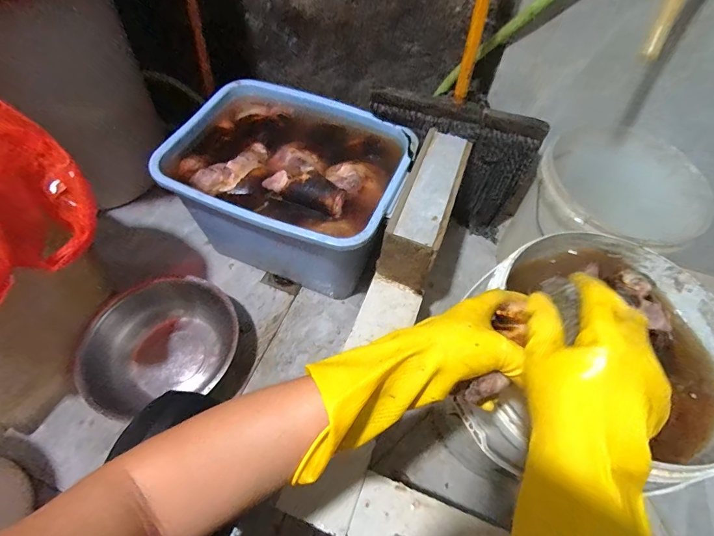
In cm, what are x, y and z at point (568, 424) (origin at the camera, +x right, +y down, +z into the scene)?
(14.1, 10.4, 24.3)

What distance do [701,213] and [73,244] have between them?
3.573 feet

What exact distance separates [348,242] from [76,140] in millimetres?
721

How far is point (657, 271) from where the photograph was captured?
1.633ft

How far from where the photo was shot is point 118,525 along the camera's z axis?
21.4 centimetres

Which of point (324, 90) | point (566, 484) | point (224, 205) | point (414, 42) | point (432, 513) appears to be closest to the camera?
point (566, 484)

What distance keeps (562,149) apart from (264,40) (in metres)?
0.806

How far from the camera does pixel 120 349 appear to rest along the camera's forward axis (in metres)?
0.784

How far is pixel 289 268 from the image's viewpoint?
0.953 meters

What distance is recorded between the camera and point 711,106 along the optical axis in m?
0.730

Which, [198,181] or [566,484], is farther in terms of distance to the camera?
[198,181]

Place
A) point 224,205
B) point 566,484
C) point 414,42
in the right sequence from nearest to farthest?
point 566,484
point 224,205
point 414,42

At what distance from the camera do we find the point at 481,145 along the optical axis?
0.794m

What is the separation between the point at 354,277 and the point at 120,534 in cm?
73.0

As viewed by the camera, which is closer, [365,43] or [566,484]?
[566,484]

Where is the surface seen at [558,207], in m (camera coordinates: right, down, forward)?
(0.370, -0.110, 0.668)

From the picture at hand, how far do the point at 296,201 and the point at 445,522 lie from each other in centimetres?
57.4

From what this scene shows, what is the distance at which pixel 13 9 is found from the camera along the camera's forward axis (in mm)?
577

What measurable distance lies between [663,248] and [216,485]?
0.716 m

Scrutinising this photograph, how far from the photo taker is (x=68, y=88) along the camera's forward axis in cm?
75.0

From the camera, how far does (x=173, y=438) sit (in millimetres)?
261

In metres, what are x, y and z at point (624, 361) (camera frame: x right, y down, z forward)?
(0.176, 0.061, 0.240)

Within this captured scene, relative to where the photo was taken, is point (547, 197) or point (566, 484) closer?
point (566, 484)
